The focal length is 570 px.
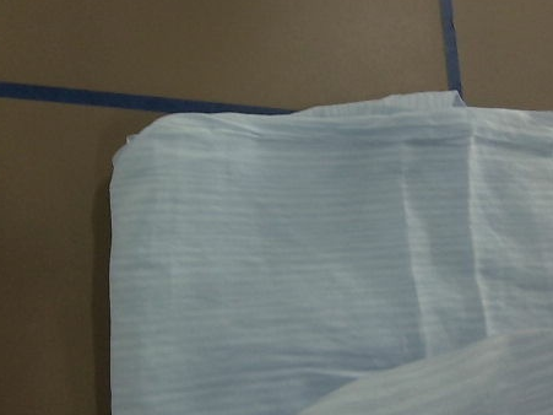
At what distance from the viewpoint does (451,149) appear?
14.63 inches

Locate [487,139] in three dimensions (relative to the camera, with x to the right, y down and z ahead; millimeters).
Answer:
(138, -45, 382)

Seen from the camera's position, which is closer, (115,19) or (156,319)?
(156,319)

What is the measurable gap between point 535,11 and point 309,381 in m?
0.32

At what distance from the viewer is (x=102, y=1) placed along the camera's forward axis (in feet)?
1.19

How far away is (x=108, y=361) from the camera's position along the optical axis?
30.8 cm

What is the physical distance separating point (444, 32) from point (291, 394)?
27.0 cm

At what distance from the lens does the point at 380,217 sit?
35.4cm

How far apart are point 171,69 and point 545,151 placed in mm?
254

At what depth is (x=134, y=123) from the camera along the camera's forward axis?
0.34 meters

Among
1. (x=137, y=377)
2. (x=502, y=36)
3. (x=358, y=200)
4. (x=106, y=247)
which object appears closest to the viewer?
(x=137, y=377)

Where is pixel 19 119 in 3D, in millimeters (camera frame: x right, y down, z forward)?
(-154, -52, 332)

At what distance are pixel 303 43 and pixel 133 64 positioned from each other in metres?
0.12

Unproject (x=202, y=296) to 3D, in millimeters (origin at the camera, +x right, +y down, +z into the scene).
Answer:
(-40, 49, 312)

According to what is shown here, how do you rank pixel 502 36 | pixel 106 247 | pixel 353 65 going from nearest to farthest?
pixel 106 247, pixel 353 65, pixel 502 36

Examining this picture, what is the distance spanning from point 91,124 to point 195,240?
0.320 ft

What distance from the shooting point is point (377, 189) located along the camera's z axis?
35.7 cm

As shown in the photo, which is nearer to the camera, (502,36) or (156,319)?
(156,319)

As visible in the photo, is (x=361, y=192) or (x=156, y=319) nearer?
(x=156, y=319)

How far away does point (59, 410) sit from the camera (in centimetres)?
29.8

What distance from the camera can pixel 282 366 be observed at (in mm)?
311

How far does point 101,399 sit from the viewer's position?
0.993 feet

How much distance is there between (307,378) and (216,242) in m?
0.09
